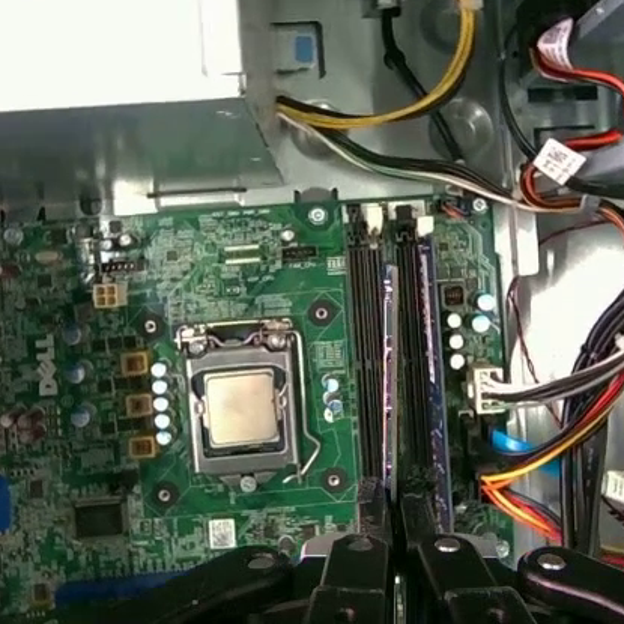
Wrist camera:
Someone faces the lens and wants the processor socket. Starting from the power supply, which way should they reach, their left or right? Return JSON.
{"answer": "left"}

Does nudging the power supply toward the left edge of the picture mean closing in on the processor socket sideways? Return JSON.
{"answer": "no"}

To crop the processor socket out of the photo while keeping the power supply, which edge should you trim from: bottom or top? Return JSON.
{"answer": "bottom"}

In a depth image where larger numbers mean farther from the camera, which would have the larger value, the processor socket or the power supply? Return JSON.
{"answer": "the processor socket"}

